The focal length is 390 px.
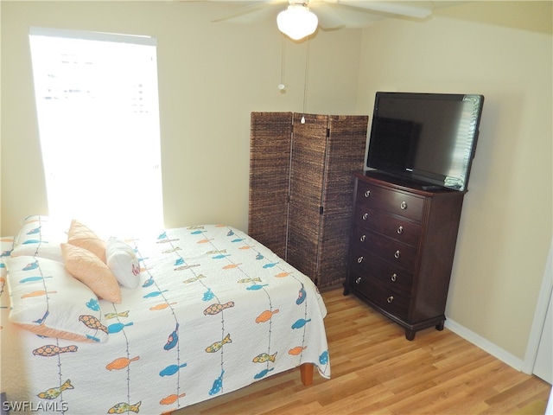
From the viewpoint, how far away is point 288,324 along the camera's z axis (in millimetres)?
2307

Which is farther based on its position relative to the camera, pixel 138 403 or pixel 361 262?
pixel 361 262

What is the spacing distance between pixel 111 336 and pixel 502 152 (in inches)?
104

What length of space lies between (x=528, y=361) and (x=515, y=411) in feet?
1.52

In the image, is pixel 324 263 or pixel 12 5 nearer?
pixel 12 5

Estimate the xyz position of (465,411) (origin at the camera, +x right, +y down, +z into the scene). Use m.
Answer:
(1.10, 1.18, 2.28)

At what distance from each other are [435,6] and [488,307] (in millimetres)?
2238

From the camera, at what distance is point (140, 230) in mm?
3270

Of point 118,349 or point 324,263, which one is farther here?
point 324,263

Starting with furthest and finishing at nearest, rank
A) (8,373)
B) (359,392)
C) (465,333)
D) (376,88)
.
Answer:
(376,88)
(465,333)
(359,392)
(8,373)

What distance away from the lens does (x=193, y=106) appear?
128 inches

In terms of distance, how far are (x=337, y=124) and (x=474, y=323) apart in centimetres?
187

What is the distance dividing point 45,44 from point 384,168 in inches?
105

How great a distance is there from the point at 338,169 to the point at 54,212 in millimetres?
2275

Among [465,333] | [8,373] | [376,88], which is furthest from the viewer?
[376,88]

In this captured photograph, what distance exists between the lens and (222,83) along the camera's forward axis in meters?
3.32

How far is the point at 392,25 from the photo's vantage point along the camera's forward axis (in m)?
3.43

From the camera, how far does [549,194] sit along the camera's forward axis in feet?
8.02

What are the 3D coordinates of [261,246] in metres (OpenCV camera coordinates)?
(-0.12, 0.30, 3.02)

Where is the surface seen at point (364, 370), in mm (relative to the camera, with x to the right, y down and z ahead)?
(579, 1075, 2594)

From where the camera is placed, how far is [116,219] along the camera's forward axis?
3.17 m

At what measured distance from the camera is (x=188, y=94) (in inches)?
127

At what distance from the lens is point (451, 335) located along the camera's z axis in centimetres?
304
